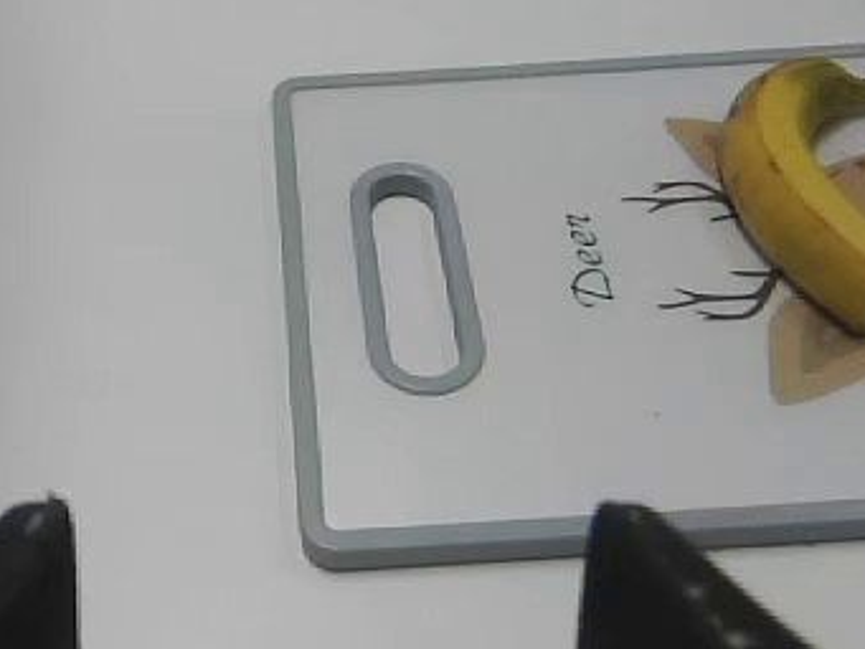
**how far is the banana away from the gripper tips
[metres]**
0.355 m

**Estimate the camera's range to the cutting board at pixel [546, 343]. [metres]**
0.436 m

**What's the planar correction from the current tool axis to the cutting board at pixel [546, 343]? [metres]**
right 0.081 m; down 0.105 m

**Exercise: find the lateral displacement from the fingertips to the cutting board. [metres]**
right 0.081 m

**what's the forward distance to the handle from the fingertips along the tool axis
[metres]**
0.370 m

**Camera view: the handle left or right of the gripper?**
right

